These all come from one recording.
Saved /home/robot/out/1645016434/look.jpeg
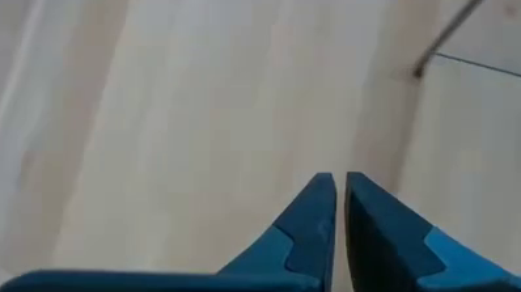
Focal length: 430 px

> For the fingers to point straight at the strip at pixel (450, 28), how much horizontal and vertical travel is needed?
Correction is 8.9 cm right and 1.6 cm up.
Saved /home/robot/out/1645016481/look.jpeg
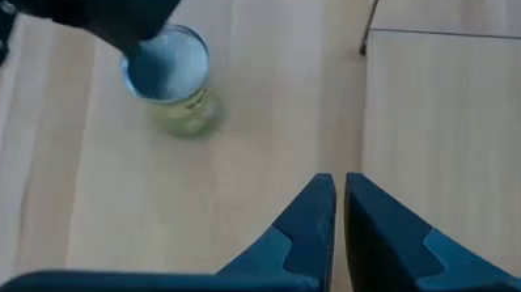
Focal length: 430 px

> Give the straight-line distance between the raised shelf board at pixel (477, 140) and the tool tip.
The gap is 28.7 cm.
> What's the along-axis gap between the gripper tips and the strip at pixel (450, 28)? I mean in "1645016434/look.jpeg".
About 18.1 cm, forward only.
